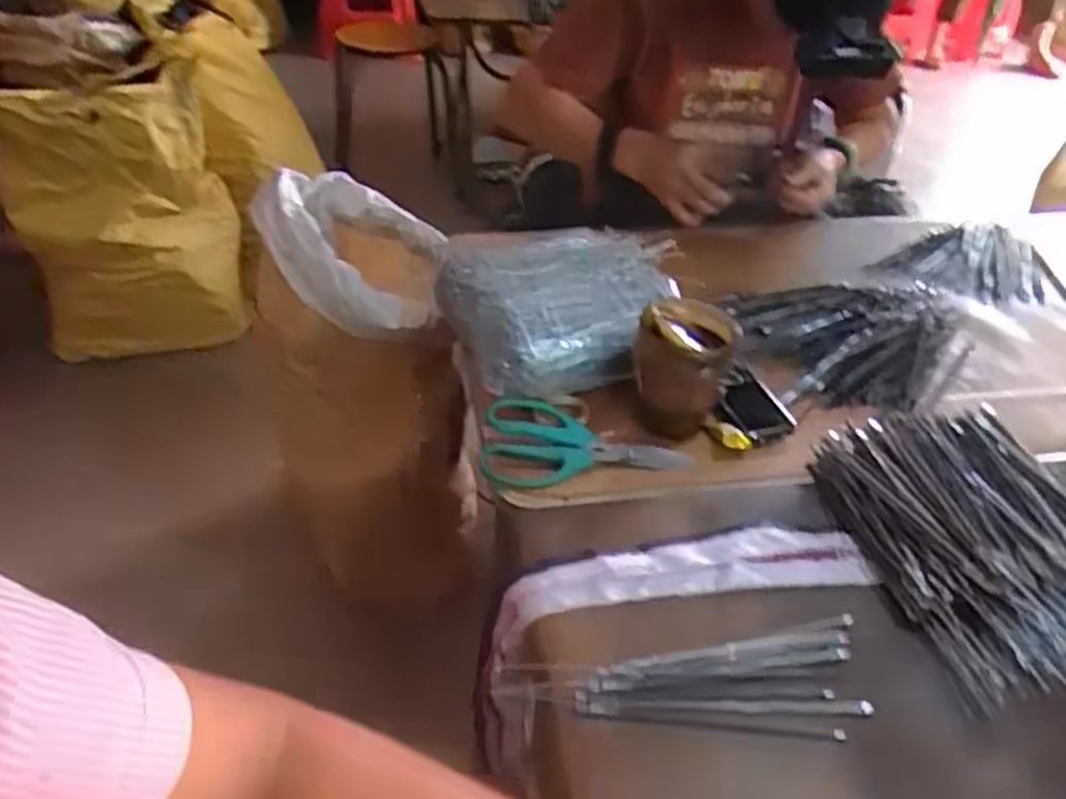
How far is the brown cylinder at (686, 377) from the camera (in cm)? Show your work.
Edges: (680, 297), (680, 440)
True size: about 12.6 cm
Size in the image = 440 - 297 = 143 px
Focal length: about 840 px
Distance = focal length * true size / size in the image = 840 * 12.6 / 143 = 74.0 cm
